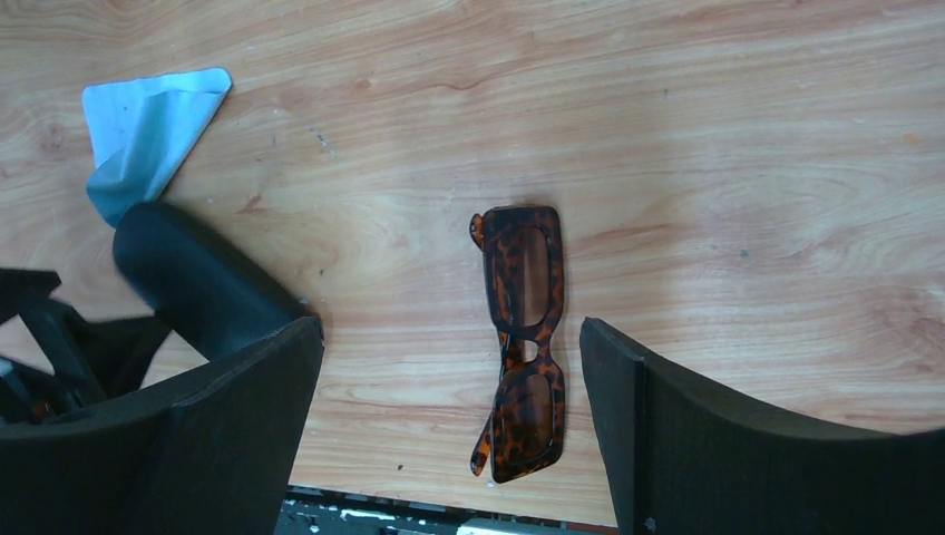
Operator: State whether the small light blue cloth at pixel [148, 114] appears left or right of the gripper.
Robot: left
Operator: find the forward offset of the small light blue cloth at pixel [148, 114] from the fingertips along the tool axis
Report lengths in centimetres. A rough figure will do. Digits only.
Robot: 20
